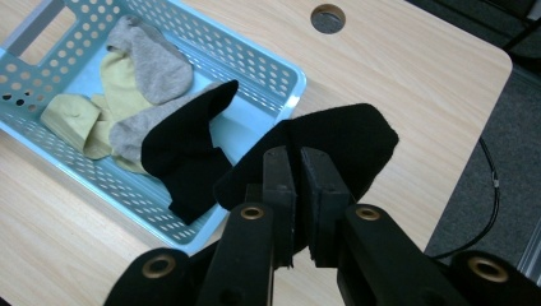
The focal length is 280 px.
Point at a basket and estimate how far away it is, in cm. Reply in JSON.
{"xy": [226, 58], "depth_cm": 34.4}
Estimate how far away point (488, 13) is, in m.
1.11
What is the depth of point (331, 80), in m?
0.37
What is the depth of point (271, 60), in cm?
29.0
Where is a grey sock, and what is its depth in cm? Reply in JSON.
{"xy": [163, 70], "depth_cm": 36.4}
